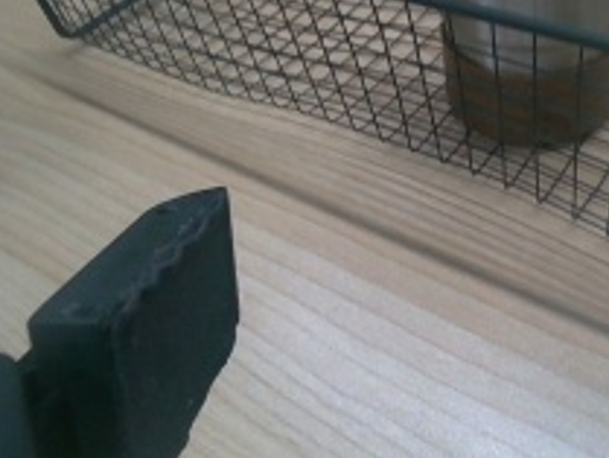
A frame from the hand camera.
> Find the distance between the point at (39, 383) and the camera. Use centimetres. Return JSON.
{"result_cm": 6.8}
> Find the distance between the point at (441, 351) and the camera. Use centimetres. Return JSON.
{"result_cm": 18.3}
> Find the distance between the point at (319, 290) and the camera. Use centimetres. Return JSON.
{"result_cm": 21.0}
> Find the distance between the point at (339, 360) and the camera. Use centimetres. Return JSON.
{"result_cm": 19.1}
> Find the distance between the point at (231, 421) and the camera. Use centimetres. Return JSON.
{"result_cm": 18.9}
